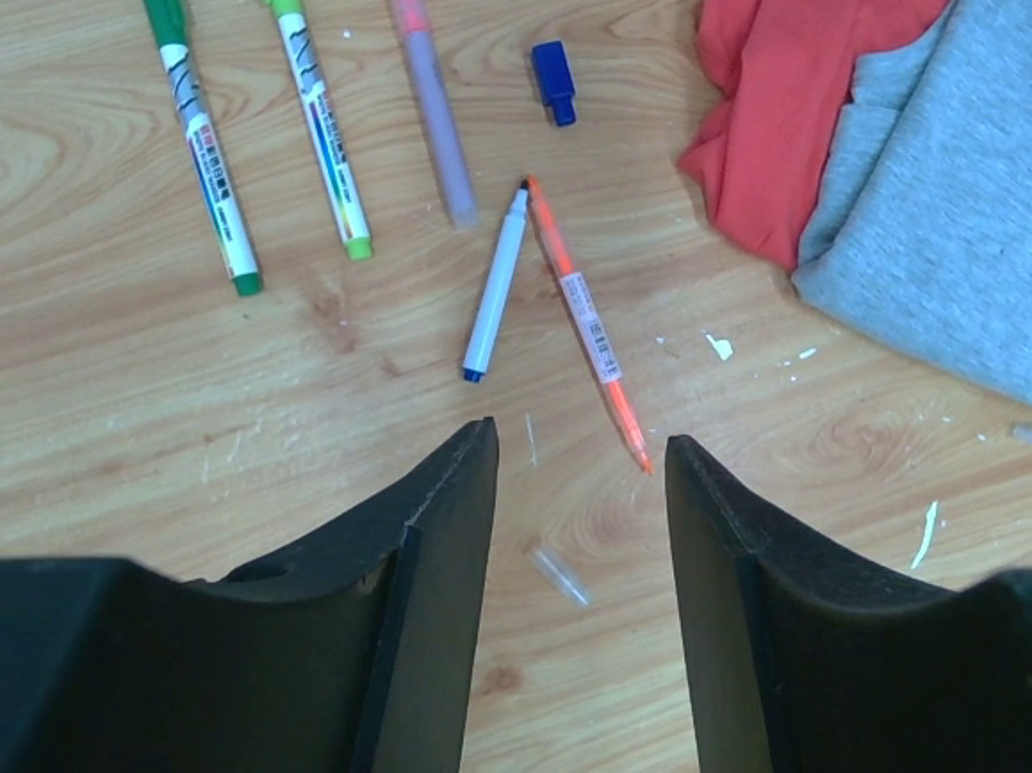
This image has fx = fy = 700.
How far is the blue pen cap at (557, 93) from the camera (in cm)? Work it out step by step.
Physical span ≈ 3.5 cm
Opposite edges: (544, 42), (566, 125)
Apparent span = sqrt((566 - 544)^2 + (125 - 42)^2) = 86 px
Distance from the camera = focal length * physical span / apparent span = 700 * 3.5 / 86 = 28.5 cm
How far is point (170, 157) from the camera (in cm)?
27.4
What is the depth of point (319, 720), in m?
0.061
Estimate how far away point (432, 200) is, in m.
0.291
